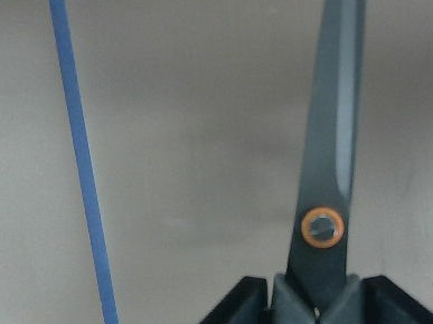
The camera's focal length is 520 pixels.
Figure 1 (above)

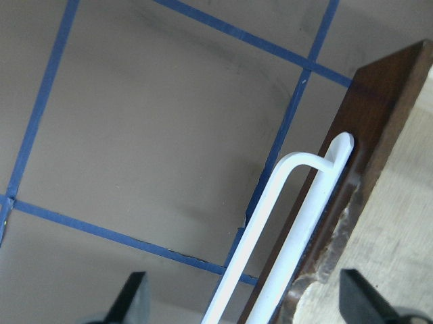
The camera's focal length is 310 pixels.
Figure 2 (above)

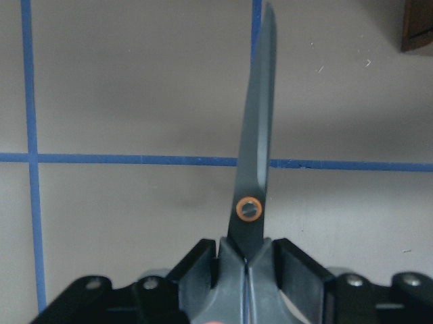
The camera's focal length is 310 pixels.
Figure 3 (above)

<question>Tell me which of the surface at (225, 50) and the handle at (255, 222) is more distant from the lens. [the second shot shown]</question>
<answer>I think the surface at (225, 50).</answer>
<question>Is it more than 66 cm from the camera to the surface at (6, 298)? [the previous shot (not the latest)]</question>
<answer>no</answer>
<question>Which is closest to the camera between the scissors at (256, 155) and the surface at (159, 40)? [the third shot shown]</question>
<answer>The scissors at (256, 155), it seems.</answer>
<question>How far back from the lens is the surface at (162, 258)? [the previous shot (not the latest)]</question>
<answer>About 34.0 cm.</answer>
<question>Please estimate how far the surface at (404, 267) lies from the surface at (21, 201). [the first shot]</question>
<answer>Just about 25.6 cm.</answer>
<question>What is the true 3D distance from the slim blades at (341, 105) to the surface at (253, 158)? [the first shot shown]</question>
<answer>Best guess: 19.6 cm.</answer>
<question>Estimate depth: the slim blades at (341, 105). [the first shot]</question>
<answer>Looks like 13.5 cm.</answer>
